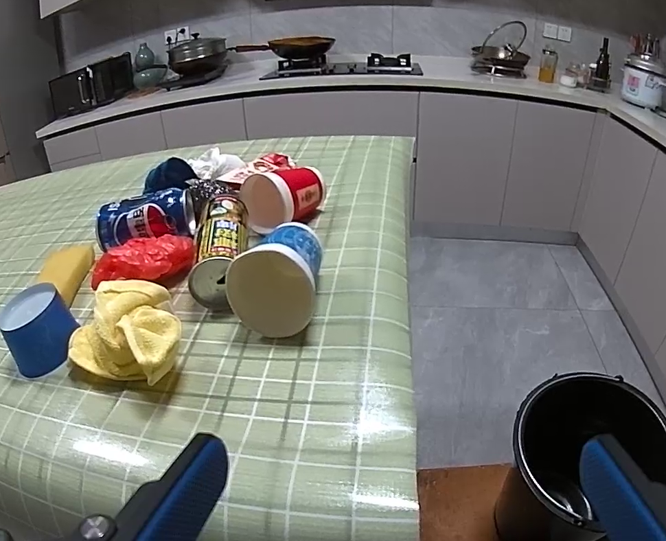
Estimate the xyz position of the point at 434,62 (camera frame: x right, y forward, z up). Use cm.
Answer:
(48.7, 197.4, 110.7)

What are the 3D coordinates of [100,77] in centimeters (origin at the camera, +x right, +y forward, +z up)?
(-131.3, 189.2, 107.9)

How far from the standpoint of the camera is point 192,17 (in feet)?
6.635

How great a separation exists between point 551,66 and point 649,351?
1.439m

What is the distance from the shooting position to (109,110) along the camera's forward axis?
6.100ft

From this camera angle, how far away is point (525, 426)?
1.484ft

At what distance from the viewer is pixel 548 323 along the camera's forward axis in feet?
5.002

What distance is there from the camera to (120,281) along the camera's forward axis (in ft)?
1.029

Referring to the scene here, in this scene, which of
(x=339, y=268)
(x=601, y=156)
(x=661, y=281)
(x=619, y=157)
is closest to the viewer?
(x=339, y=268)

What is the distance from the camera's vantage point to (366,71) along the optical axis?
1.748m

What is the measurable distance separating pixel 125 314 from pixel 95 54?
108.71 inches

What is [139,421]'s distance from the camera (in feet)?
0.858

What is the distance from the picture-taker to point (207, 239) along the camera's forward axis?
0.361 m

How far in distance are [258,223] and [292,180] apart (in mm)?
59

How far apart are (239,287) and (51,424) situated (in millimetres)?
190

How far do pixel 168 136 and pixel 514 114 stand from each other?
1.607 meters

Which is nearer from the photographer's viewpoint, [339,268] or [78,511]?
[78,511]

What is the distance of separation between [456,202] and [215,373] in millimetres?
1823

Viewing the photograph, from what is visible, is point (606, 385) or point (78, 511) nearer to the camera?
point (78, 511)

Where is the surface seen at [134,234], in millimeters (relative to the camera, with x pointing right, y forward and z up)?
(-216, 420, 43)

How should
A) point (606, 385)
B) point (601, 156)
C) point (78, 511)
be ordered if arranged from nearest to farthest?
point (78, 511) < point (606, 385) < point (601, 156)

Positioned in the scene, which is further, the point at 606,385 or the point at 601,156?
the point at 601,156

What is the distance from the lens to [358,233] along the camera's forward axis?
0.443 m
